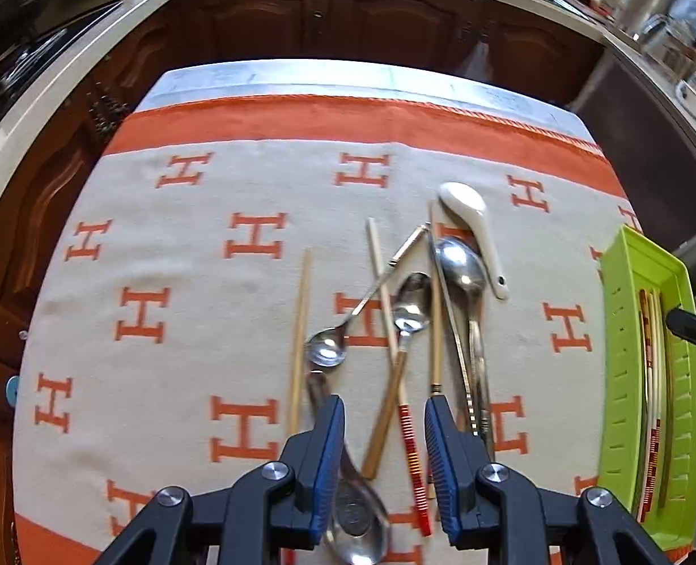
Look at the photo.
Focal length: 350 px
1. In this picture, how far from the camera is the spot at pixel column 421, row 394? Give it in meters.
around 0.220 meters
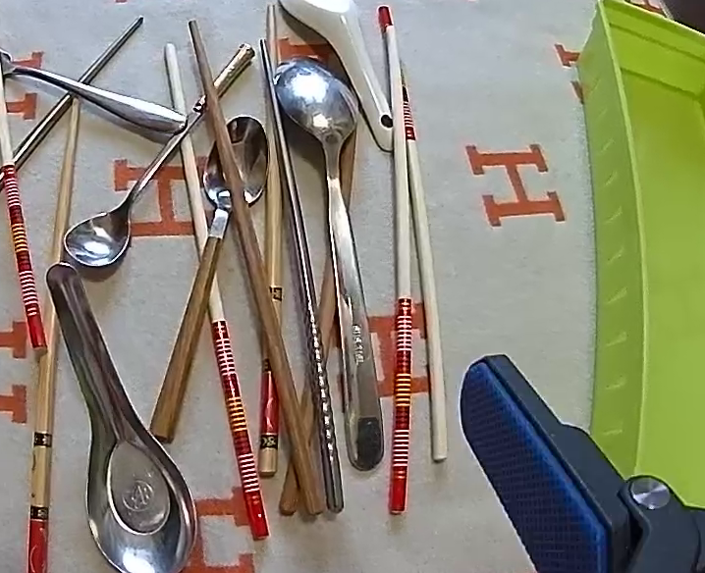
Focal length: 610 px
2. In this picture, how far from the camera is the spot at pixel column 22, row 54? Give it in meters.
around 0.267 meters
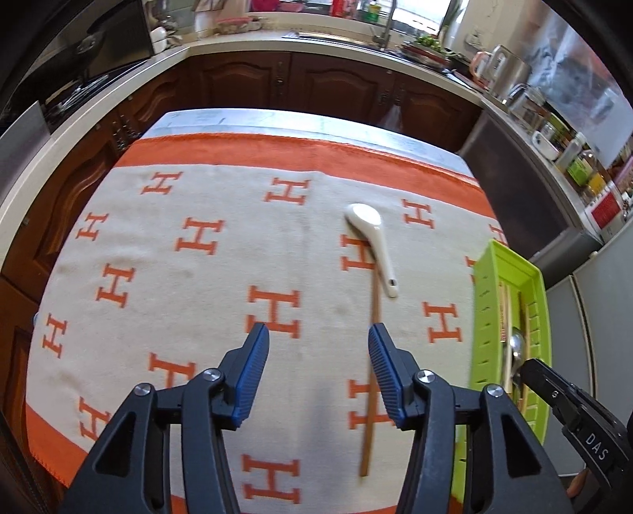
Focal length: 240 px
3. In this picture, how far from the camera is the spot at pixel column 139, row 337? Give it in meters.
around 0.171 meters
